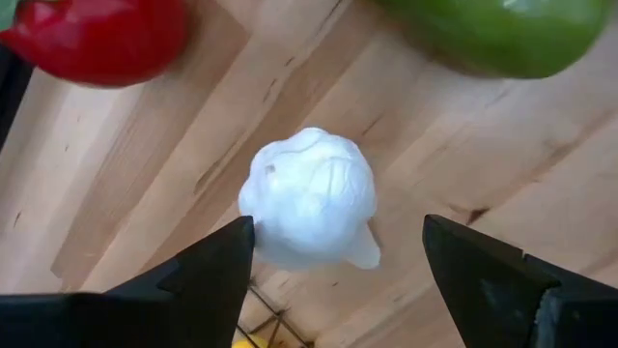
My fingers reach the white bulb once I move 1.2 cm to the left, 1.1 cm up and 0.2 cm forward.
